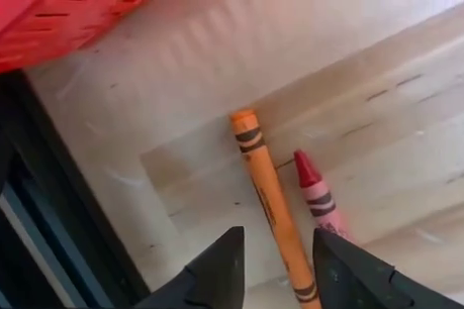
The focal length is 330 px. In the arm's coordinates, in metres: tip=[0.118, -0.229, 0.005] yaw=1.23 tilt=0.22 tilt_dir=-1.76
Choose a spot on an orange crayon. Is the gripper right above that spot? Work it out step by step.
Orange crayon: at (246, 127)
Going straight down, the gripper lands at: (284, 225)
Gap right in the image ≈ -0.016 m
Gap up in the image ≈ 0.035 m
Image right, in the arm's axes = (cos(yaw), sin(yaw)) = (cos(1.23), sin(1.23)) = (0.334, 0.942)
Image up, in the arm's axes = (-sin(yaw), cos(yaw)) = (-0.942, 0.334)
Move = gap right * image right + gap up * image up = -0.016 * (0.334, 0.942) + 0.035 * (-0.942, 0.334) = (-0.038, -0.003) m
Target = tip + move = (0.118, -0.229) + (-0.038, -0.003) = (0.080, -0.232) m
Distance to move = sqrt((-0.038)^2 + (-0.003)^2) = 0.038 m
Lined up (within 0.02 m)? 0.038 >= 0.02, so no
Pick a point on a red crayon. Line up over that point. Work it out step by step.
Red crayon: at (315, 191)
Going straight down, the gripper lands at: (284, 225)
Gap right in the image ≈ 0.009 m
Gap up in the image ≈ 0.013 m
Image right, in the arm's axes = (cos(yaw), sin(yaw)) = (cos(1.23), sin(1.23)) = (0.334, 0.942)
Image up, in the arm's axes = (-sin(yaw), cos(yaw)) = (-0.942, 0.334)
Move = gap right * image right + gap up * image up = 0.009 * (0.334, 0.942) + 0.013 * (-0.942, 0.334) = (-0.009, 0.013) m
Target = tip + move = (0.118, -0.229) + (-0.009, 0.013) = (0.109, -0.216) m
Distance to move = sqrt((-0.009)^2 + 0.013^2) = 0.016 m
Lined up before the move (within 0.02 m)? 0.016 < 0.02, so yes
